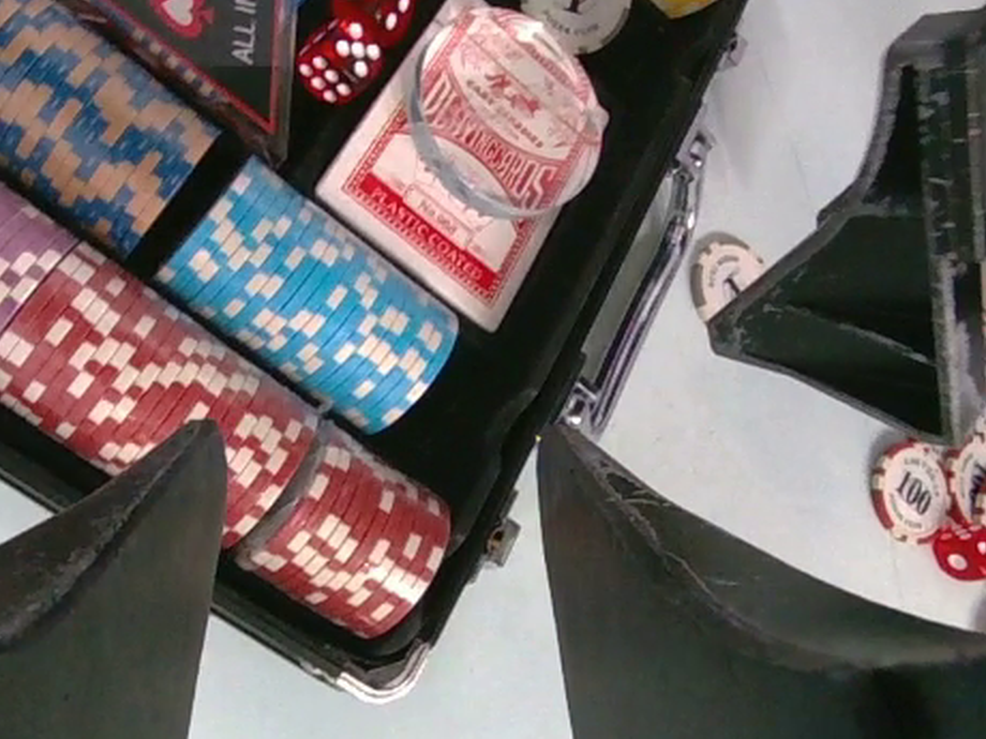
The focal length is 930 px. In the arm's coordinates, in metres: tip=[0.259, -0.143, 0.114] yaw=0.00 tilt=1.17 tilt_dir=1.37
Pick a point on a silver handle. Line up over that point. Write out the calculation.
Silver handle: at (592, 401)
Going straight down, the gripper lands at: (259, 474)
Gap right in the picture ≈ 0.107 m
Gap up in the picture ≈ 0.027 m
Picture right, in the arm's axes = (cos(yaw), sin(yaw)) = (cos(0.00), sin(0.00)) = (1.000, 0.000)
Picture up, in the arm's axes = (-sin(yaw), cos(yaw)) = (0.000, 1.000)
Move = gap right × picture right + gap up × picture up = 0.107 × (1.000, 0.000) + 0.027 × (0.000, 1.000) = (0.107, 0.027) m
Goal = tip + move = (0.259, -0.143) + (0.107, 0.027) = (0.366, -0.116) m
Length of the move = √(0.107² + 0.027²) = 0.110 m
Lined up already (within 0.02 m)? 0.110 ≥ 0.02, so no
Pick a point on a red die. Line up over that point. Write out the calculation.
Red die: at (972, 551)
Going straight down, the gripper lands at: (259, 474)
Gap right in the picture ≈ 0.298 m
Gap up in the picture ≈ -0.017 m
Picture right, in the arm's axes = (cos(yaw), sin(yaw)) = (cos(0.00), sin(0.00)) = (1.000, 0.000)
Picture up, in the arm's axes = (-sin(yaw), cos(yaw)) = (0.000, 1.000)
Move = gap right × picture right + gap up × picture up = 0.298 × (1.000, 0.000) + (-0.017) × (0.000, 1.000) = (0.298, -0.017) m
Goal = tip + move = (0.259, -0.143) + (0.298, -0.017) = (0.557, -0.160) m
Length of the move = √(0.298² + (-0.017)²) = 0.298 m
Lined up already (within 0.02 m)? 0.298 ≥ 0.02, so no
